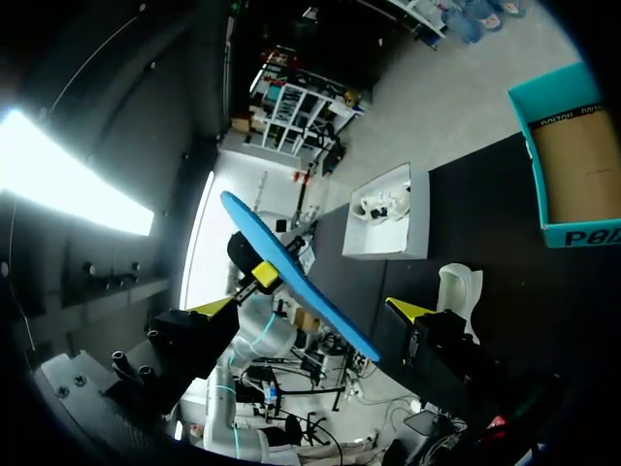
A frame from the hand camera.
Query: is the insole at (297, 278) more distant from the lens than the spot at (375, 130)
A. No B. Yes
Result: A
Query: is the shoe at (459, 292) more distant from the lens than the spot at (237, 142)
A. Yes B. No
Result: B
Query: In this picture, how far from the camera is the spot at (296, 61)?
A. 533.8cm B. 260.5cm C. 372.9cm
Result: B
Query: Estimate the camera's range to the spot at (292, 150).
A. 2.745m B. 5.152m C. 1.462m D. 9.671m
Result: B
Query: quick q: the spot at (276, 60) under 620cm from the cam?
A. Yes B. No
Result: A
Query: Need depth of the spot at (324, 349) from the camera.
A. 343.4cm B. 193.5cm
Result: B
